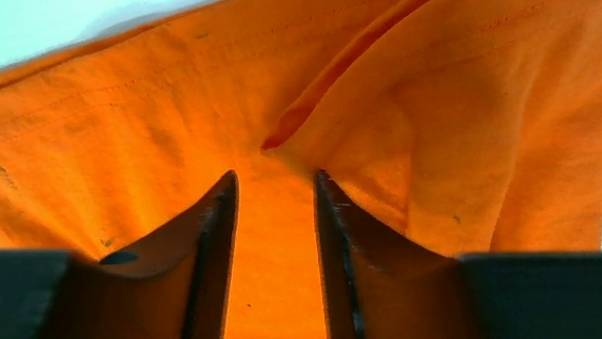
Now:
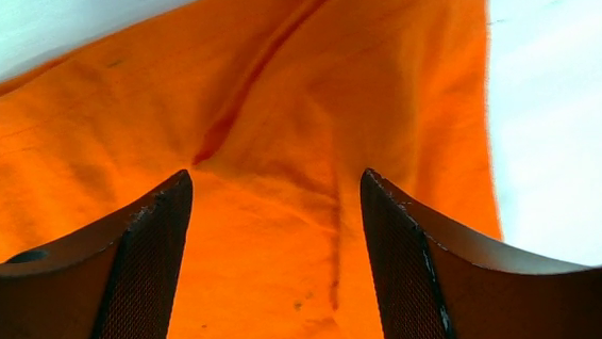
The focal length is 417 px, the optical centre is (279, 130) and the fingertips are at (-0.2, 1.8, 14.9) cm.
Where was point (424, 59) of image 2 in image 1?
[540, 80]
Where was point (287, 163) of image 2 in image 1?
[358, 165]
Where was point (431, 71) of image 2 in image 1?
[546, 96]
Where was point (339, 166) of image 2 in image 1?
[414, 180]
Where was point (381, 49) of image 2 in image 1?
[486, 61]
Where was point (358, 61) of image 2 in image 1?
[457, 71]
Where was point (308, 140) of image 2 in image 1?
[385, 146]
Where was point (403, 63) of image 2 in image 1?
[511, 81]
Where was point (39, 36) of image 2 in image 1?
[143, 0]
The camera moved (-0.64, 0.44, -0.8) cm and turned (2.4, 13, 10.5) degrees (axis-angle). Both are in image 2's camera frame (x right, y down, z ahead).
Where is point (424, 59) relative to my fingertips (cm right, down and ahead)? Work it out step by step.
In image 1: (540, 80)
Lens distortion: small, but the point shifts too little to triangulate reliably
Depth ≈ 15.4 cm
Right of the camera = (x − centre x) × depth ÷ focal length = (424 − 279) × 15.4 ÷ 417 = 5.4 cm
Down from the camera = (y − centre y) × depth ÷ focal length = (59 − 130) × 15.4 ÷ 417 = -2.6 cm
From the fingertips = (right, down, depth) − fingertips = (5.4, -2.6, 15.4) − (-0.2, 1.8, 14.9) = (5.6, -4.4, 0.5) cm
Between the fingers? no
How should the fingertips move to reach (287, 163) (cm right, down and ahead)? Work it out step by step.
In image 1: (358, 165)
Lens distortion: small
Without the rotation = (358, 165) rotated by (-2.4, -13, -10.5) degrees = (270, 176)
Parallax in x = 270 − 287 = -17 px
Pixels from centre = 270 − 279 = -9 px
Depth = (focal length × move right − pixels from centre × move ahead) ÷ parallax = (417 × (-0.64) − (-9) × (-0.8)) ÷ (-17) = (-266.88 − 7.2) ÷ (-17) = -274.08 ÷ (-17) = 16.1 cm
Right of the camera = (x − centre x) × depth ÷ focal length = (287 − 279) × 16.1 ÷ 417 = 0.3 cm
Down from the camera = (y − centre y) × depth ÷ focal length = (163 − 130) × 16.1 ÷ 417 = 1.3 cm
From the fingertips = (right, down, depth) − fingertips = (0.3, 1.3, 16.1) − (-0.2, 1.8, 14.9) = (0.5, -0.5, 1.2) cm
Between the fingers? maybe
